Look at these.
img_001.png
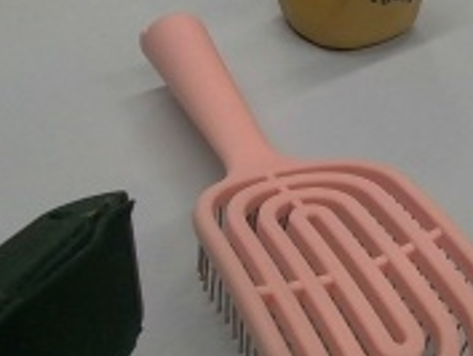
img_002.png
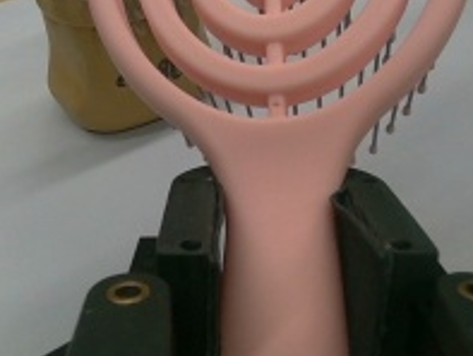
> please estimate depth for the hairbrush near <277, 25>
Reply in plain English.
Judging by eye, the hairbrush near <277, 25> is 8.9 centimeters from the camera.
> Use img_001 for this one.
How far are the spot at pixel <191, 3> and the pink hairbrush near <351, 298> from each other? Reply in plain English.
Measured point to point, the spot at pixel <191, 3> and the pink hairbrush near <351, 298> are 25.8 centimeters apart.
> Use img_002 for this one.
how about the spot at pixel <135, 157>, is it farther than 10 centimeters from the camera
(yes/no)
yes
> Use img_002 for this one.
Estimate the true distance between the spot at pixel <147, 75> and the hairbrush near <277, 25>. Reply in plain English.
Measured point to point, the spot at pixel <147, 75> and the hairbrush near <277, 25> are 2.4 centimeters apart.
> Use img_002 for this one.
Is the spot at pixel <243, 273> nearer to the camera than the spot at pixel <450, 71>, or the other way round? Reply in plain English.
Between the spot at pixel <450, 71> and the spot at pixel <243, 273>, the one closer to the camera is the spot at pixel <243, 273>.
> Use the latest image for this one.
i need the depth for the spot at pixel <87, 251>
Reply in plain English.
The spot at pixel <87, 251> appears at a camera distance of 21.5 centimeters.
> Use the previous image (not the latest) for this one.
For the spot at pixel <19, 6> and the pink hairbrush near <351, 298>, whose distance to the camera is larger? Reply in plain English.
Between the spot at pixel <19, 6> and the pink hairbrush near <351, 298>, the one lying at greater depth is the spot at pixel <19, 6>.
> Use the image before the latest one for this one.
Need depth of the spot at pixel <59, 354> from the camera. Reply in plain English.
Along the camera's viewing axis, the spot at pixel <59, 354> is 7.5 centimeters out.
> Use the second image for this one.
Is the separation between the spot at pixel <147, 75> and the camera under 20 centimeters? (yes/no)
yes
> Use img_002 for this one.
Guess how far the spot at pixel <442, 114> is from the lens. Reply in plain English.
The scene depth at the spot at pixel <442, 114> is 26.9 centimeters.
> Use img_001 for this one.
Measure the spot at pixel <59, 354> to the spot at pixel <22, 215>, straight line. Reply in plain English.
The distance from the spot at pixel <59, 354> to the spot at pixel <22, 215> is 16.6 centimeters.
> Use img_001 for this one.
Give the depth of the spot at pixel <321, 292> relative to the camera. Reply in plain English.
Relative to the camera, the spot at pixel <321, 292> sits at a depth of 15.5 centimeters.
